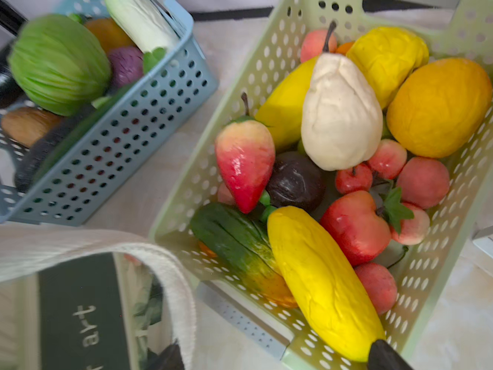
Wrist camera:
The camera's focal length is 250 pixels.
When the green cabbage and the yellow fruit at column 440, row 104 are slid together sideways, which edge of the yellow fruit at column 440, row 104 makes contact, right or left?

Left.

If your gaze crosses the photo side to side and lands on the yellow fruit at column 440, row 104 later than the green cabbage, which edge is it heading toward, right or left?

Right.

